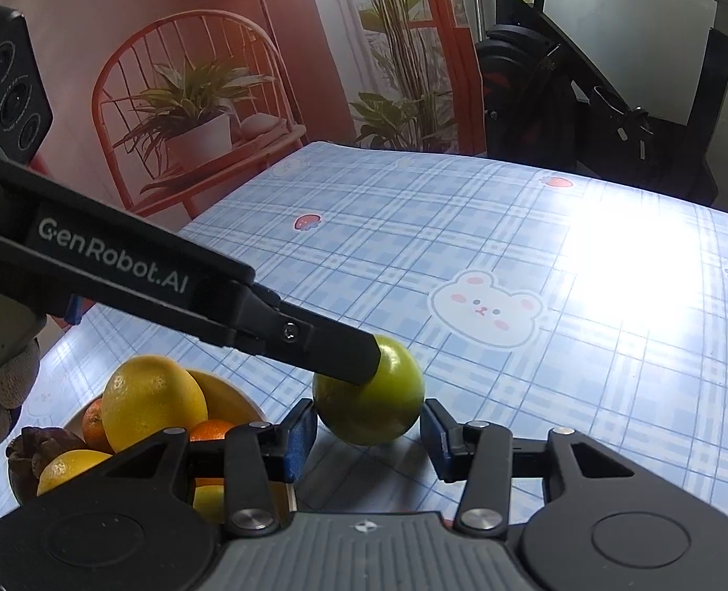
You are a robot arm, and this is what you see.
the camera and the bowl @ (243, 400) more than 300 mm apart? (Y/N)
N.
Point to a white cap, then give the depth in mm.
I'd need a view that shows the white cap, and this one doesn't.
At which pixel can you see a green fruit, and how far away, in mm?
(374, 405), 126 mm
